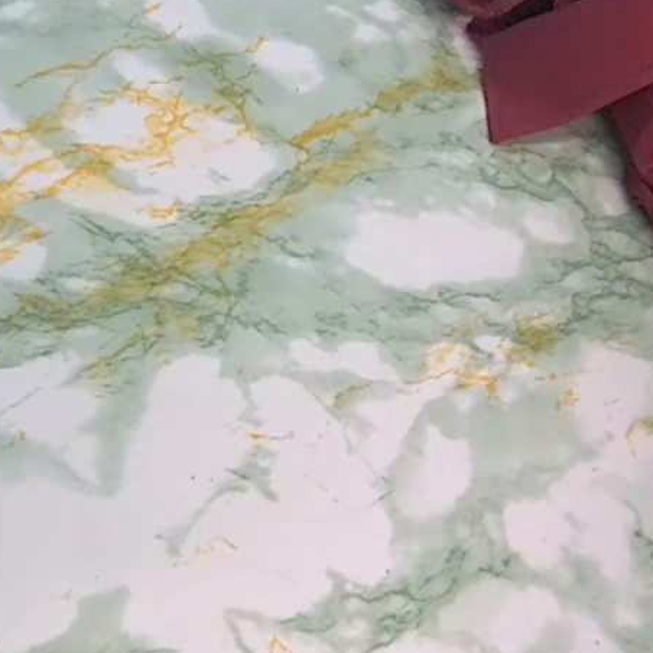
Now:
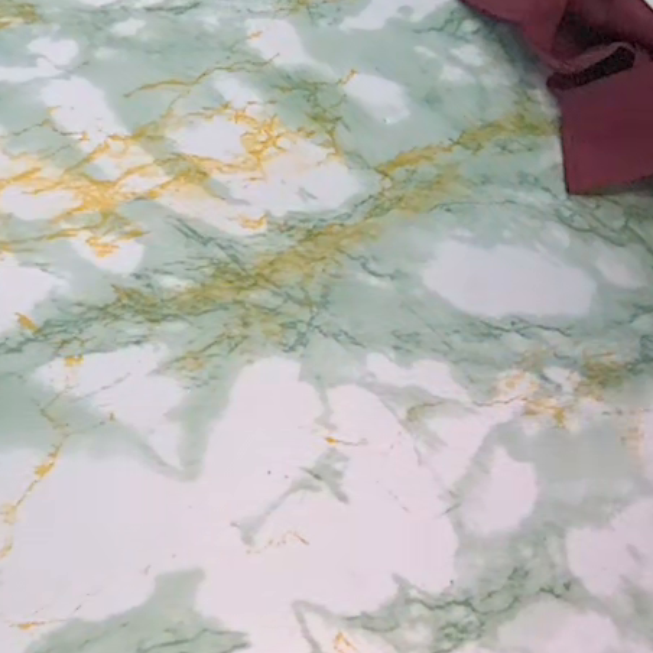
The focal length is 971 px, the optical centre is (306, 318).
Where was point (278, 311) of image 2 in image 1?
[193, 304]
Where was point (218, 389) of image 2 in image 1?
[134, 394]
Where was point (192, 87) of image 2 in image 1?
[90, 70]
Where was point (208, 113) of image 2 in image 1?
[109, 97]
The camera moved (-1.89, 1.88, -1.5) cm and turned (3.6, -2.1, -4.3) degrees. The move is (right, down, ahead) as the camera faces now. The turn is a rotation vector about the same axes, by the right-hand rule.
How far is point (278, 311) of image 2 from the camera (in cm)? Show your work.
Same point in image 1: (193, 304)
Lens distortion: small
With the camera's turn undone = (193, 304) rotated by (-3.6, 2.1, 4.3) degrees = (228, 358)
Disparity in x = 228 - 278 = -50 px
Pixels from centre = 228 - 306 = -78 px
Depth = (focal length × move right - pixels from centre × move ahead) / disparity = (971 × (-1.89) - (-78) × (-1.5)) / (-50) = (-1835.19 - 117) / (-50) = -1952.19 / (-50) = 39.0 cm
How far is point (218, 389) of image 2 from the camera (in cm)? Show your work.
Same point in image 1: (134, 394)
Lens distortion: small
With the camera's turn undone = (134, 394) rotated by (-3.6, 2.1, 4.3) degrees = (162, 443)
Disparity in x = 162 - 218 = -56 px
Pixels from centre = 162 - 306 = -144 px
Depth = (focal length × move right - pixels from centre × move ahead) / disparity = (971 × (-1.89) - (-144) × (-1.5)) / (-56) = (-1835.19 - 216) / (-56) = -2051.19 / (-56) = 36.6 cm
